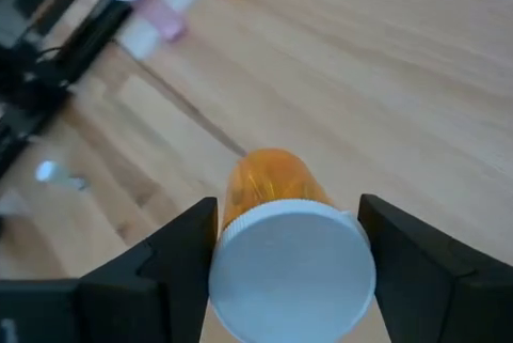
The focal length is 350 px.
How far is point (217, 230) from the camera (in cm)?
10.5
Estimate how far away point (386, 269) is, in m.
0.083
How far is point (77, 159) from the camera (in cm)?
52.5
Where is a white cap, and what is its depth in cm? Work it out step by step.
Location: (292, 282)
Endpoints: (210, 271), (374, 271)
Size in the image = 374 - 210 = 164 px
True size: about 4.0 cm
Distance from the camera = focal length * true size / size in the image = 350 * 4.0 / 164 = 8.5 cm
